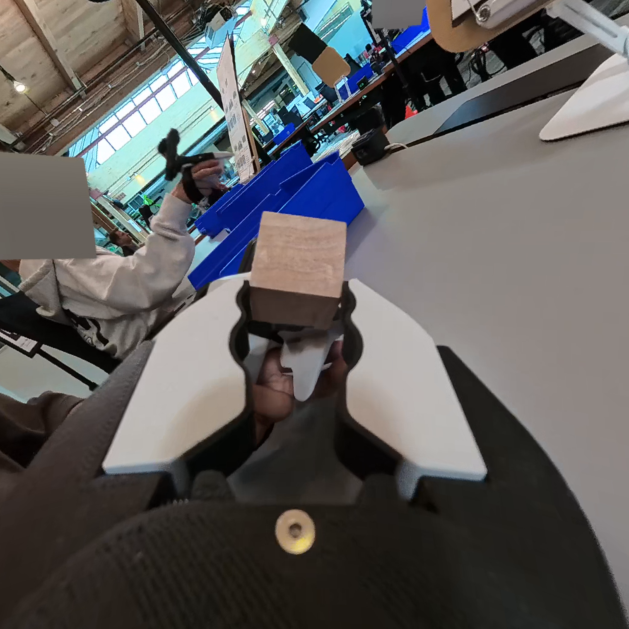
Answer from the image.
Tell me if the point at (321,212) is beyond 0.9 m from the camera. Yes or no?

no

